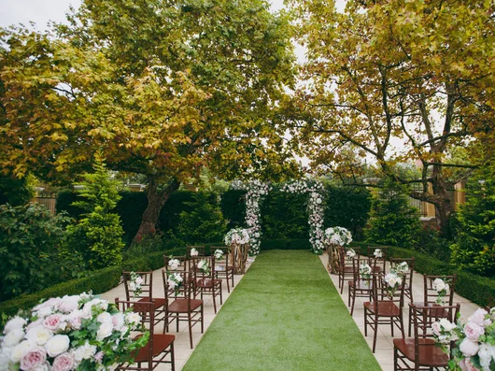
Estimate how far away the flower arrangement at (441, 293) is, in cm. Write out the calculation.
Opposite edges: (438, 277), (441, 305)
Physical size ≈ 30.8 cm
Apparent size = sqrt((441 - 438)^2 + (305 - 277)^2) = 28 px
Focal length ≈ 330 px
Distance = focal length * physical size / apparent size = 330 * 30.8 / 28 = 363.0 cm
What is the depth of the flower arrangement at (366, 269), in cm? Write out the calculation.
Opposite edges: (365, 262), (365, 279)
Physical size ≈ 27.5 cm
Apparent size = 279 - 262 = 17 px
Distance = focal length * physical size / apparent size = 330 * 27.5 / 17 = 533.8 cm
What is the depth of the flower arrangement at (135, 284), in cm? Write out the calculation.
Opposite edges: (137, 273), (134, 297)
Physical size ≈ 29.5 cm
Apparent size = sqrt((137 - 134)^2 + (297 - 273)^2) = 24 px
Distance = focal length * physical size / apparent size = 330 * 29.5 / 24 = 405.6 cm
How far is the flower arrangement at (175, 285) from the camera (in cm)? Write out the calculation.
Opposite edges: (178, 272), (174, 295)
Physical size ≈ 32.2 cm
Apparent size = sqrt((178 - 174)^2 + (295 - 272)^2) = 23 px
Distance = focal length * physical size / apparent size = 330 * 32.2 / 23 = 462.0 cm
